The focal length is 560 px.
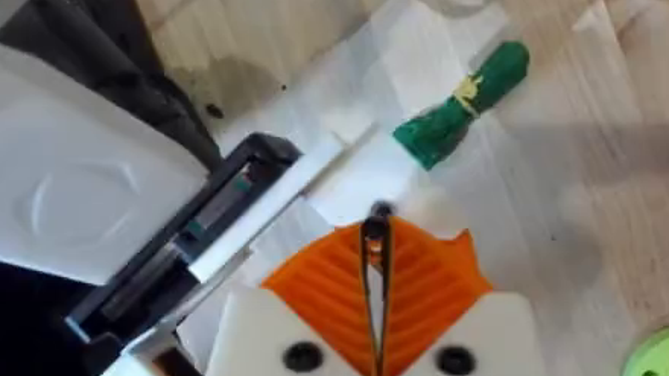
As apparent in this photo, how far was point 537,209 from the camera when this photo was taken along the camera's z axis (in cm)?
35.4

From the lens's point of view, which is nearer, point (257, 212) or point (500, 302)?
point (500, 302)

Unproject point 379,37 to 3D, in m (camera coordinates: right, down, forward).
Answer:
(0.030, -0.099, 0.370)

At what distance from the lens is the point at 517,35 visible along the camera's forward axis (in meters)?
0.348

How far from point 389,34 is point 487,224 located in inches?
5.53

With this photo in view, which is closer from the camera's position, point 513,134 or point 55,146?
point 55,146

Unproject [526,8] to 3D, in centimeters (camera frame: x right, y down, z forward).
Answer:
(12.0, -11.2, 34.5)

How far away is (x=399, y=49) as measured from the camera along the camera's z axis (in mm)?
367

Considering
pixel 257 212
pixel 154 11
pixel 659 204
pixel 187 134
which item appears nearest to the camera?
pixel 257 212

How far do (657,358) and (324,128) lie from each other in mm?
257

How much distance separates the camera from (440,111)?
345mm

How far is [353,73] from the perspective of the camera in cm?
37.6

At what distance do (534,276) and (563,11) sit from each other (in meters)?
0.168

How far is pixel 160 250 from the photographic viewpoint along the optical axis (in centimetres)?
20.3

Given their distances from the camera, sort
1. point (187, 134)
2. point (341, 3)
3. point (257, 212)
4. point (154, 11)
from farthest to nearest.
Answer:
point (154, 11)
point (341, 3)
point (187, 134)
point (257, 212)

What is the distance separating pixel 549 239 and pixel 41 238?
292 millimetres

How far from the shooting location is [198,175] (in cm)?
19.5

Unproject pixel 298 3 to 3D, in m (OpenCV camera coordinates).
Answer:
(-0.024, -0.123, 0.382)

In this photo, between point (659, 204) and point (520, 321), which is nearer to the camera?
point (520, 321)

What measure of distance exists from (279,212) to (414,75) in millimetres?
201

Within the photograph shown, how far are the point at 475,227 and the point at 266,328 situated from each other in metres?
0.241

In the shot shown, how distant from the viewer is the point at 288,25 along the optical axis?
38.5 centimetres

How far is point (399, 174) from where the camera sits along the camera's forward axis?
204 millimetres
